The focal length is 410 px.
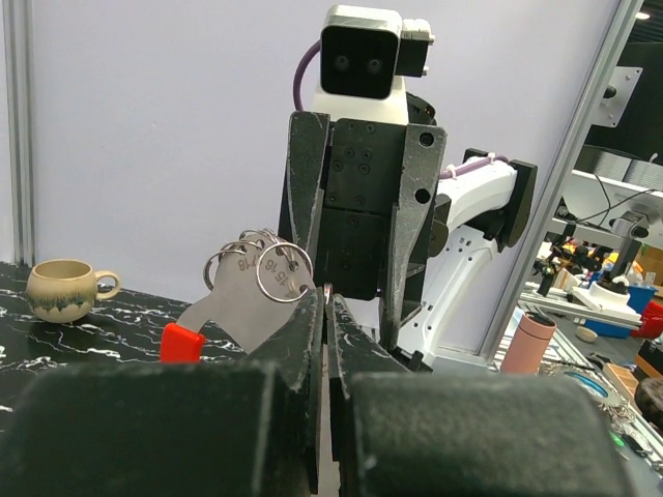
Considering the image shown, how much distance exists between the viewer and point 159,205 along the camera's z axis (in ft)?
2.695

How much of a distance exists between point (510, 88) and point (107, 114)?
755mm

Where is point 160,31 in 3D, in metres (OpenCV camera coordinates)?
(-0.311, -0.397, 0.719)

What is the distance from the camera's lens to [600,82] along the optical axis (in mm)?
706

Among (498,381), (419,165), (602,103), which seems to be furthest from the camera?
(602,103)

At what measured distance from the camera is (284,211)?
0.232 m

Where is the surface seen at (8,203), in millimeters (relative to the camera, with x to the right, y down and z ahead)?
(-658, -99, 810)

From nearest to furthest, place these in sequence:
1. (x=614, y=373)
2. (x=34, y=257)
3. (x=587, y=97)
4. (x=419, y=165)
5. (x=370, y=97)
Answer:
(x=419, y=165), (x=370, y=97), (x=587, y=97), (x=34, y=257), (x=614, y=373)

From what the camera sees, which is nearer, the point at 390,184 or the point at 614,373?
the point at 390,184

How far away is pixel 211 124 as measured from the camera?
76.5cm

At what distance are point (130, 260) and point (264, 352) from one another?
0.885m

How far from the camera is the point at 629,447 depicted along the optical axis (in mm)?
692

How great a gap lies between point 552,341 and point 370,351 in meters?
1.139

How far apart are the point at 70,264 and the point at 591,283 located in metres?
1.493

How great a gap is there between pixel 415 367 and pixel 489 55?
1.816 ft

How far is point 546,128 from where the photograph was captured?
0.737m

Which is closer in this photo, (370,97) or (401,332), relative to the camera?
(370,97)

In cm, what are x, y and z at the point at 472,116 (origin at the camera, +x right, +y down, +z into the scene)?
(25.6, -24.9, 73.6)

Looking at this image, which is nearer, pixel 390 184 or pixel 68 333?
pixel 390 184

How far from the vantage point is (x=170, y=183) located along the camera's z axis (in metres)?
0.806

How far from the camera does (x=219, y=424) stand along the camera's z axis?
0.031 metres

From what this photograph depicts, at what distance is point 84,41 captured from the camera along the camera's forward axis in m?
0.731

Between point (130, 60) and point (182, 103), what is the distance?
0.118 meters
